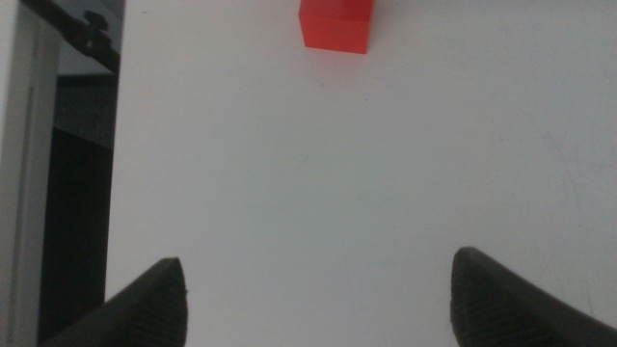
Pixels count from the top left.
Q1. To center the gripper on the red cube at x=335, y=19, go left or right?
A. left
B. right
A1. B

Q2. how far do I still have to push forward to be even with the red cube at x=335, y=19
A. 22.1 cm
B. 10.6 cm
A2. A

